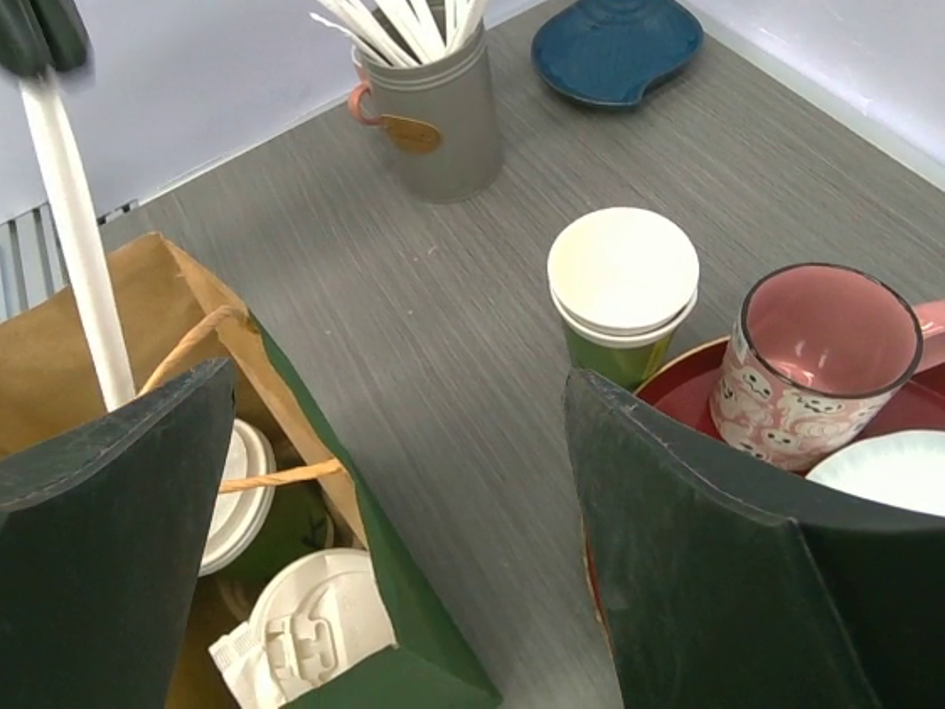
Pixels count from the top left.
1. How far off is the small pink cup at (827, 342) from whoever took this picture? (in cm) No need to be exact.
Estimated at 37 cm.
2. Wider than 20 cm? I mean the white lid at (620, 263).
No.
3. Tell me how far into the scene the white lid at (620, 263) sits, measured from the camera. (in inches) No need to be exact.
It's about 16 in away.
